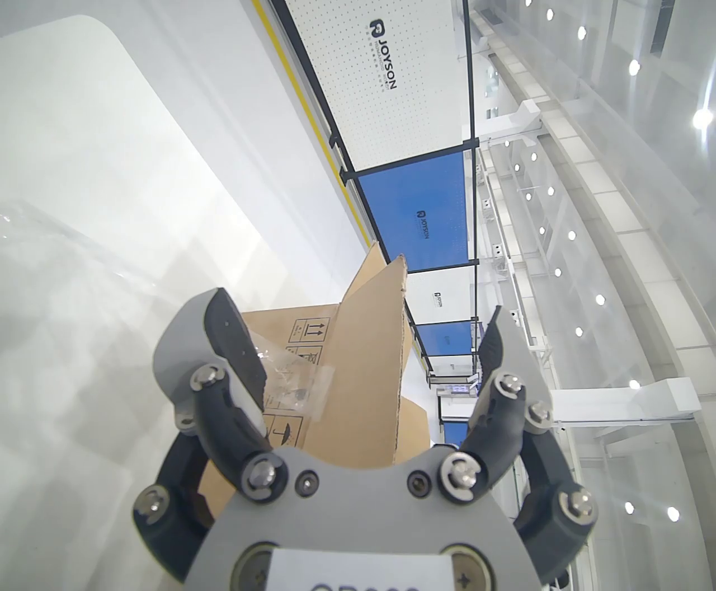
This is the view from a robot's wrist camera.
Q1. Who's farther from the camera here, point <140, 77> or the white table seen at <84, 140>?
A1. That would be point <140, 77>.

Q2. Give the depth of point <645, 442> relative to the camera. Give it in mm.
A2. 5699 mm from the camera.

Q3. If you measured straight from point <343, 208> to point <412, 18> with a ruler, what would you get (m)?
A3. approx 1.344 m

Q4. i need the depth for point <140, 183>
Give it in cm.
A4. I'd estimate 26.9 cm.

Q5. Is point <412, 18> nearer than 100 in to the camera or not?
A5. yes

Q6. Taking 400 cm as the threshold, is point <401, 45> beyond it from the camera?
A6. no

